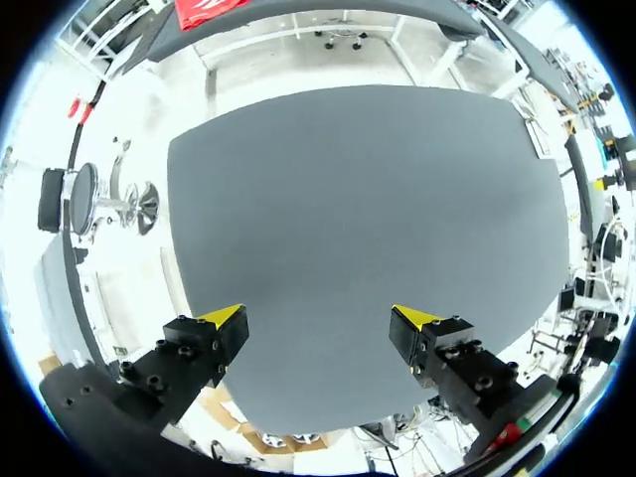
Estimate the distance between the camera and the spot at (473,147).
a) 15.4 cm b) 33.4 cm c) 7.1 cm
b)
What's the distance from my viewpoint to the spot at (203,141)?
a) 32.4 cm b) 56.2 cm
a)
How far is the spot at (340,77) from me, looking through this camera?
a) 108.6 cm b) 49.5 cm
a)
